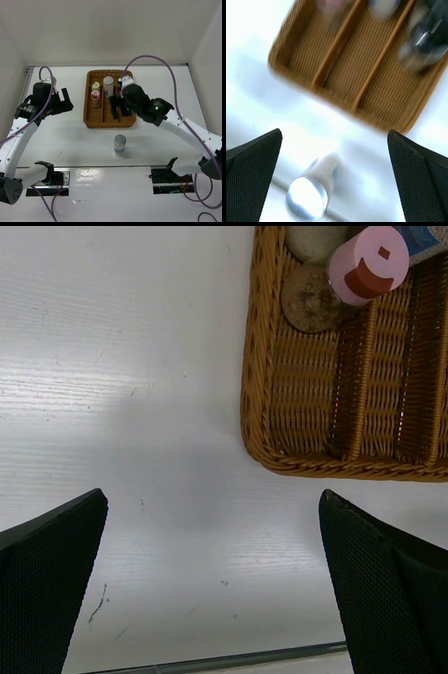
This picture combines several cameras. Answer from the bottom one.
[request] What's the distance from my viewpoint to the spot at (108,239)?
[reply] roughly 313 mm
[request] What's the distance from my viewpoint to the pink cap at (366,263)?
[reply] roughly 255 mm
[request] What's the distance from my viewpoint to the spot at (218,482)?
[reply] roughly 365 mm
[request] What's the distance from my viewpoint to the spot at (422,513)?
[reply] roughly 439 mm
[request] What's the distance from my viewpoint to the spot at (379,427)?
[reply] roughly 399 mm
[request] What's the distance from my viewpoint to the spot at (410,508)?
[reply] roughly 433 mm
